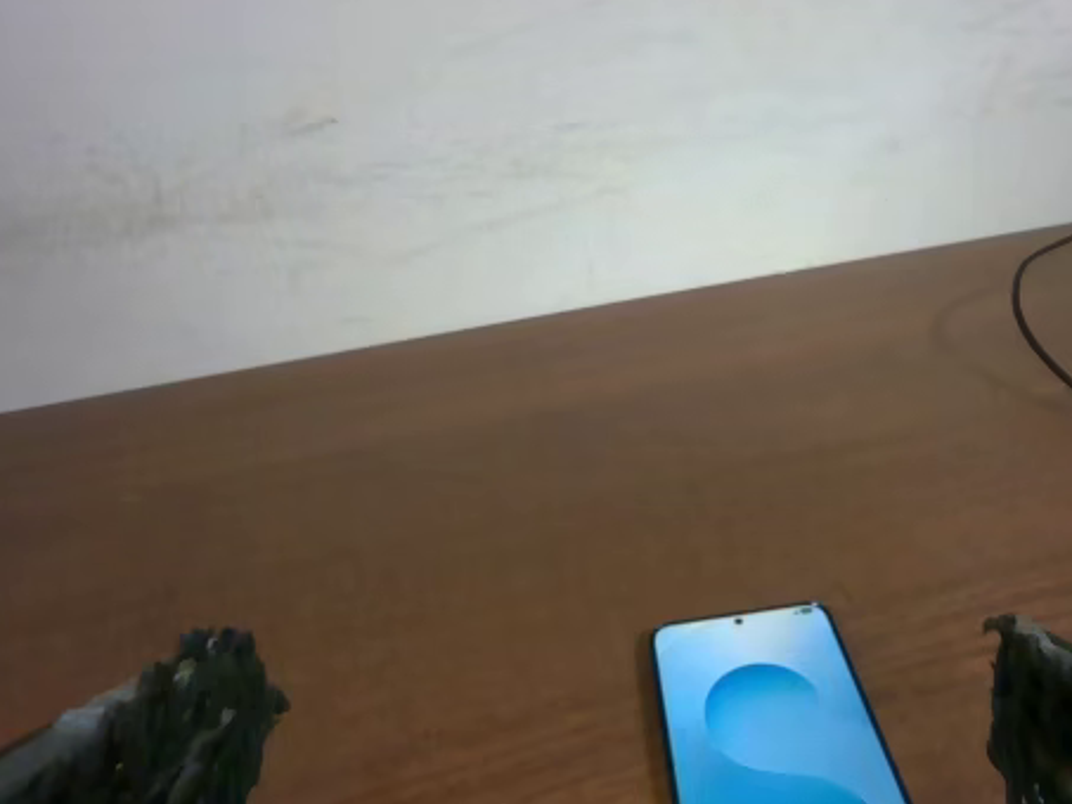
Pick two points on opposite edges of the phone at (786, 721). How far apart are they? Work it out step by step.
Real span ≈ 7.5 cm
Endpoints: (667, 739), (868, 710)
Span in pixels = √((868 − 667)² + (739 − 710)²) = 203 px
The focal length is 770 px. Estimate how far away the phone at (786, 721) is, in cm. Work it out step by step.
Distance from the camera = focal length × real span ÷ span in pixels = 770 × 7.5 ÷ 203 = 28.4 cm
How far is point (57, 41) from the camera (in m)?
0.46
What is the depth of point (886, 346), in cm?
53.3
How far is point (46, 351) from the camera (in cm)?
54.2
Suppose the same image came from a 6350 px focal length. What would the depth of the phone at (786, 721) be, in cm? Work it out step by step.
Distance from the camera = focal length × real span ÷ span in pixels = 6350 × 7.5 ÷ 203 = 234.6 cm
